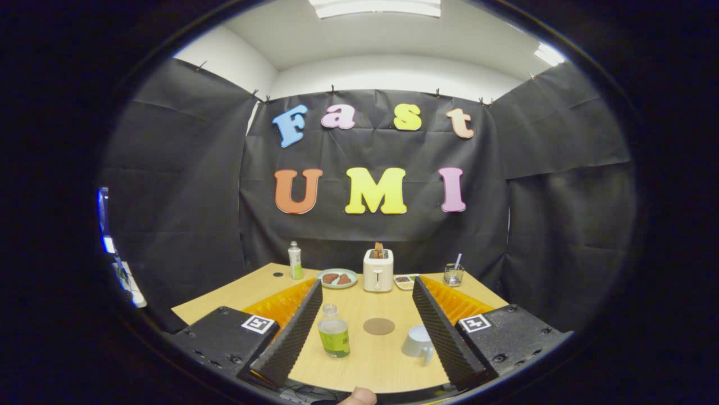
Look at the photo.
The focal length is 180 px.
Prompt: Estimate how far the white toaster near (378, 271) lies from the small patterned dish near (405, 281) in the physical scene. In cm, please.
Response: around 19.2 cm

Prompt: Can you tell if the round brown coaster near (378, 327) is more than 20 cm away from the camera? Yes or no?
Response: yes

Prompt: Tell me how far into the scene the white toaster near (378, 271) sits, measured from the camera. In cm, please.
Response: around 68.4 cm

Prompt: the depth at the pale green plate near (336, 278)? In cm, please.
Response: around 78.5 cm

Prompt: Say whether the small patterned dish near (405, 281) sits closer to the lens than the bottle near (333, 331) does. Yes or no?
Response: no

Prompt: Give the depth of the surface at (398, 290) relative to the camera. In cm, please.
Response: around 71.4 cm

